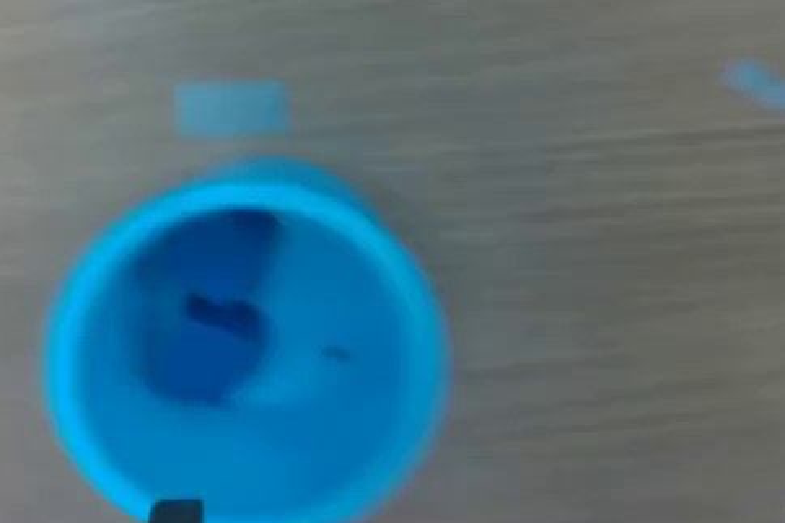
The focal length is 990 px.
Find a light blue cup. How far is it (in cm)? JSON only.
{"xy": [246, 346], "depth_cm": 31.3}
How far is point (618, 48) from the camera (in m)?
0.30
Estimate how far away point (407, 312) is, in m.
0.24
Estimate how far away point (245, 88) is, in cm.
30.6
